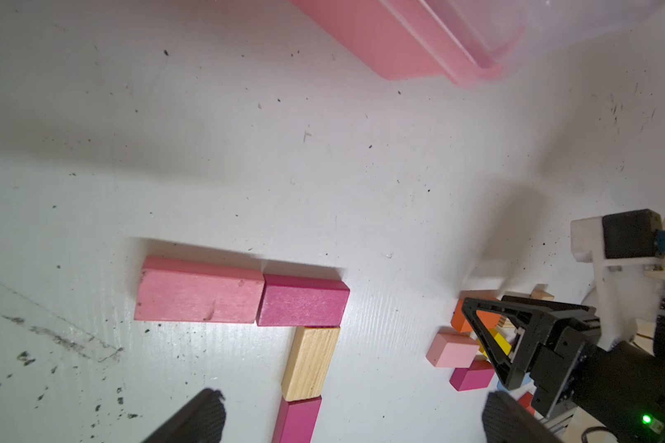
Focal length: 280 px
quick check: the plain wood block at pixel (x=305, y=367) left or right of the tool tip
Reply in plain English. -> Compared with the jaws, the plain wood block at pixel (x=305, y=367) is off to the left.
How much approach distance remains between the fingertips and the plain wood block at pixel (x=305, y=367)? Reply in plain English. -> The approach-axis offset between the TCP and the plain wood block at pixel (x=305, y=367) is 8.3 cm.
Determine the lateral and vertical displacement of the end effector required to align it with the magenta block at pixel (x=297, y=415) in the gripper's frame. Reply in plain English. -> Lining the jaws up with the magenta block at pixel (x=297, y=415) requires a translation of 4.6 cm left and 12.1 cm down.
Give me the fingertip distance to the light pink block at pixel (x=454, y=348). Reply in plain English. -> From the fingertips, the distance to the light pink block at pixel (x=454, y=348) comes to 22.3 cm.
how far ahead of the gripper tips is the magenta block at pixel (x=297, y=415) along its axis
Reply in plain English. -> The along-axis distance from the fingertips to the magenta block at pixel (x=297, y=415) works out to 7.6 cm.
